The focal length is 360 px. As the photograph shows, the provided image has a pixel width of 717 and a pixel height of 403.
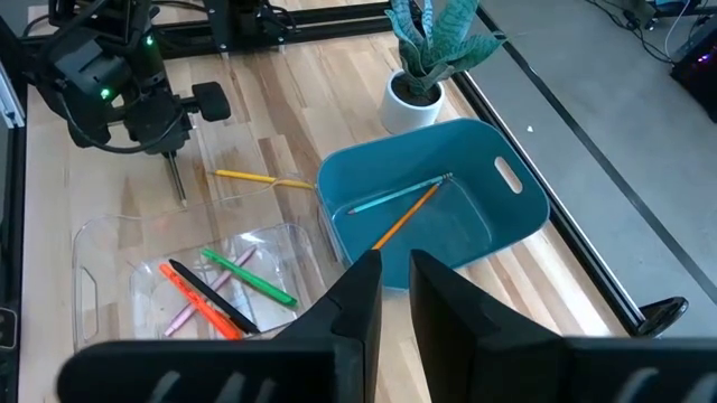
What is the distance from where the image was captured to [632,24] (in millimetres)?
2707

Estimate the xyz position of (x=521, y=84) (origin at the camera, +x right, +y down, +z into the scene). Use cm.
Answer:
(93.1, -70.8, 216.2)

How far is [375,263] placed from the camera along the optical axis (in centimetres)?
9.4

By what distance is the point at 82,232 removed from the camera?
0.471 m

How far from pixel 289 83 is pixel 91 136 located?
35.8cm

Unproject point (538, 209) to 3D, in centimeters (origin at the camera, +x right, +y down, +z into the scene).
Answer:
(22.5, 0.9, 47.2)

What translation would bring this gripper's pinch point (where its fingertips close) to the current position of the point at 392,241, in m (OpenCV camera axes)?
(0.029, 0.038, 0.428)

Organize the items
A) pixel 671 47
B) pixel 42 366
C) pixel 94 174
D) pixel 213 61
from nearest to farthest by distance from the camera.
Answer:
pixel 42 366
pixel 94 174
pixel 213 61
pixel 671 47

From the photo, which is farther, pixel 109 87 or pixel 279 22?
pixel 279 22

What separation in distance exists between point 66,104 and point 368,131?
1.353ft

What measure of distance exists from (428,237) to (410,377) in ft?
0.644

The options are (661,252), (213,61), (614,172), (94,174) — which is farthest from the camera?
(614,172)

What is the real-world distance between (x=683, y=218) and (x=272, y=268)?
2.193m

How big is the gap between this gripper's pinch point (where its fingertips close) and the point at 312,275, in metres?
0.400

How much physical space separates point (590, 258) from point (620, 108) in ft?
7.012

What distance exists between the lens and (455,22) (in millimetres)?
553

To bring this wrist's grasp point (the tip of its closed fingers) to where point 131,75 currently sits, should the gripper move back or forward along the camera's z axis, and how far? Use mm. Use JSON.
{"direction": "forward", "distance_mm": 265}

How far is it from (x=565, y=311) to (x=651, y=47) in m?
3.008

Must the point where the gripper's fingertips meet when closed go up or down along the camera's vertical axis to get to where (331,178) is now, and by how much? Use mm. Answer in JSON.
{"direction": "up", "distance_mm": 50}

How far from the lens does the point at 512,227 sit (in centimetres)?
51.9

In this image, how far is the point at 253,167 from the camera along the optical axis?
563 millimetres

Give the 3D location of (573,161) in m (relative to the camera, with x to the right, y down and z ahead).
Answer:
(1.095, -0.217, 1.909)

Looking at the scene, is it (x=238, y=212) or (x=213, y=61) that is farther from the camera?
(x=213, y=61)

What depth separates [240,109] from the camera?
2.032 ft

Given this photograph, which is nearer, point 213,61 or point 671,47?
point 213,61

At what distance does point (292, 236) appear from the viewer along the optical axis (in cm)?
51.6

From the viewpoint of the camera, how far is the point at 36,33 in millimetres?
629
